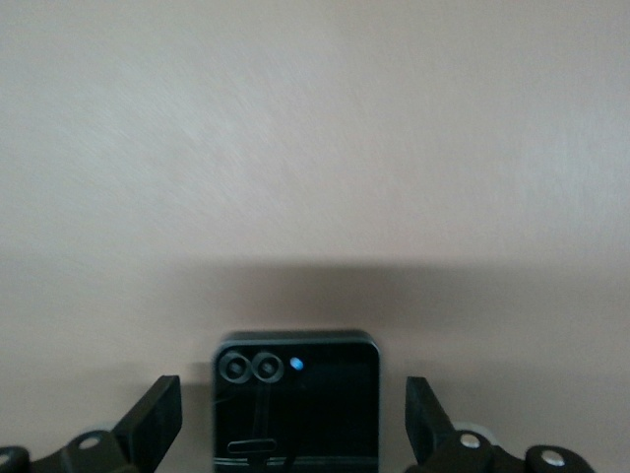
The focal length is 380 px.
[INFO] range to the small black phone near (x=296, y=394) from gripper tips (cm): 0.4
